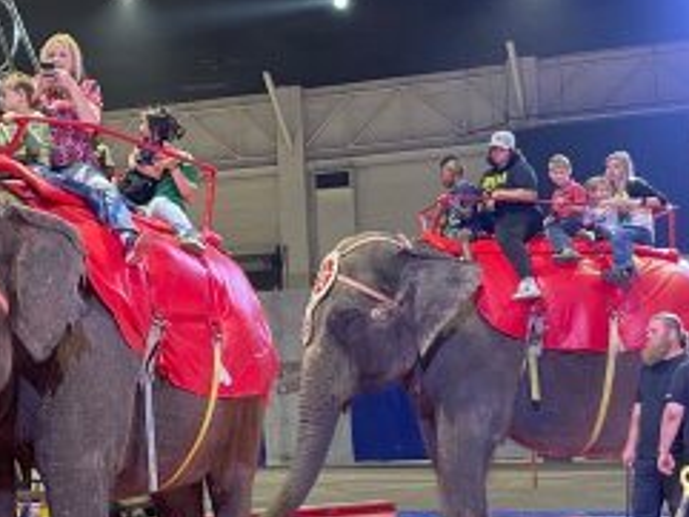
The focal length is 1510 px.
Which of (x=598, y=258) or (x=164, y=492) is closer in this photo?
(x=164, y=492)

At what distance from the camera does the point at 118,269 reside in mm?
6382

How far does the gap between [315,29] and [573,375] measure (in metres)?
15.0

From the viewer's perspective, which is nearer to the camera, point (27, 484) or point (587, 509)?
point (27, 484)

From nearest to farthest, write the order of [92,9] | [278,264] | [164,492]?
1. [164,492]
2. [92,9]
3. [278,264]

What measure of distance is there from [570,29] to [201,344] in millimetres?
17844

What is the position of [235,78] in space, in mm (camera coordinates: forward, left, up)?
(26349, 1895, 3125)

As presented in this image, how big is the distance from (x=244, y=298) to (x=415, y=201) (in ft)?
60.7

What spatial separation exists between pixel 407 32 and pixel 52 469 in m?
19.0

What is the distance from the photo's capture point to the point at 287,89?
26.8 meters

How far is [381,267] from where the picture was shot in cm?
902

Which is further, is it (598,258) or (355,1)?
(355,1)

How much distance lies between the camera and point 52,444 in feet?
19.4

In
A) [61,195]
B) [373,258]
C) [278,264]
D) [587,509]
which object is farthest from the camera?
[278,264]

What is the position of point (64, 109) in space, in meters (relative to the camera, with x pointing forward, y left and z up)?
(6.87, 1.28, 0.69)

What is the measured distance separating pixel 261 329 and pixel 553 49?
17832 mm

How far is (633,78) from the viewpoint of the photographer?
25038mm

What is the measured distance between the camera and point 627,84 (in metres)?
25.0

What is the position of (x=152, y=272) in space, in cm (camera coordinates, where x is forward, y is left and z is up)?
(706, 90, -7)

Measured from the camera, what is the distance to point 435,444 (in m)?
9.10

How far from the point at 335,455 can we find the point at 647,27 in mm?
8140

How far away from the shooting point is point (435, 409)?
29.7 feet

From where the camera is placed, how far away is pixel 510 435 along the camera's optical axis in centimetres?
941
